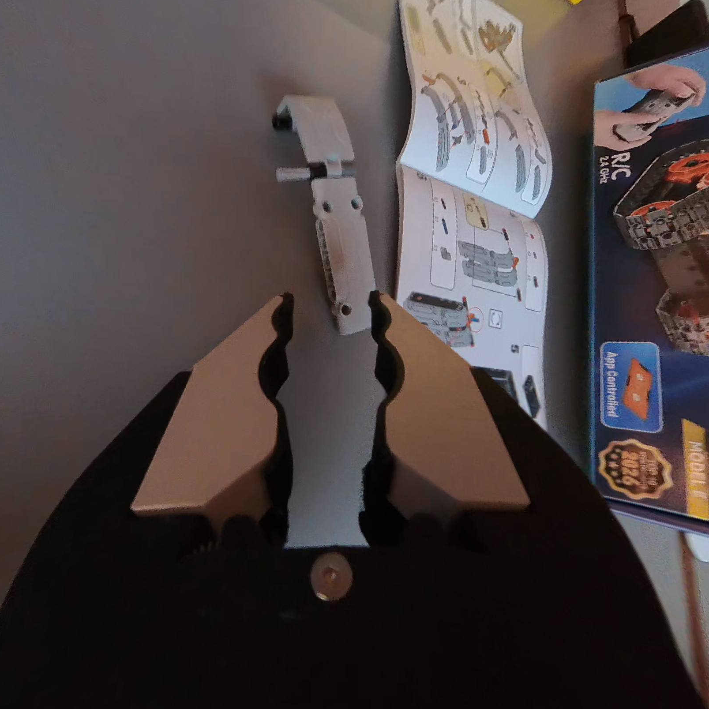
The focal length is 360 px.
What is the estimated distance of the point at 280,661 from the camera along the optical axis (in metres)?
0.045

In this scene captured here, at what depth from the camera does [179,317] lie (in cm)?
14.3

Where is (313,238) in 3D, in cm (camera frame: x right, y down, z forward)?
(-2.1, -6.1, 17.7)

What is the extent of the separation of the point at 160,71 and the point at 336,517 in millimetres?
217

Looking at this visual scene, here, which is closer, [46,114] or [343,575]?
[343,575]

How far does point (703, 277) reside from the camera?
0.216 meters

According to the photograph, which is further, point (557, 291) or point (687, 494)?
point (557, 291)

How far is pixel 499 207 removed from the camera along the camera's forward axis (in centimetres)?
24.7

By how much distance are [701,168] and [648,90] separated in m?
0.080

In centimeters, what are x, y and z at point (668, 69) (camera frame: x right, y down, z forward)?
(22.7, -20.9, 25.5)

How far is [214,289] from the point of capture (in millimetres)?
151

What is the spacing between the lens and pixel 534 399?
24.5 cm

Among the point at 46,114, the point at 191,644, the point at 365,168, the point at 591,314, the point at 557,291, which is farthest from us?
the point at 557,291

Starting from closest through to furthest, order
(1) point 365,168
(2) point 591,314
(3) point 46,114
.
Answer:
(3) point 46,114
(1) point 365,168
(2) point 591,314

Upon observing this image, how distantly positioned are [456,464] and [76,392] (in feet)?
0.432

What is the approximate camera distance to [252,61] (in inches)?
6.56

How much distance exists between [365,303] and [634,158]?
0.235 m

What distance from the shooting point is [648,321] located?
225 millimetres

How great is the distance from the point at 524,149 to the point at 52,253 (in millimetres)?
279

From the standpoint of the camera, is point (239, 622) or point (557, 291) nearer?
point (239, 622)

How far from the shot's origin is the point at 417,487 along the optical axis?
0.230ft

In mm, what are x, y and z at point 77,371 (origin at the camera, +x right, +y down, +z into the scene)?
(-101, 5, 125)

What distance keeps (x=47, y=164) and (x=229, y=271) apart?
0.247 ft
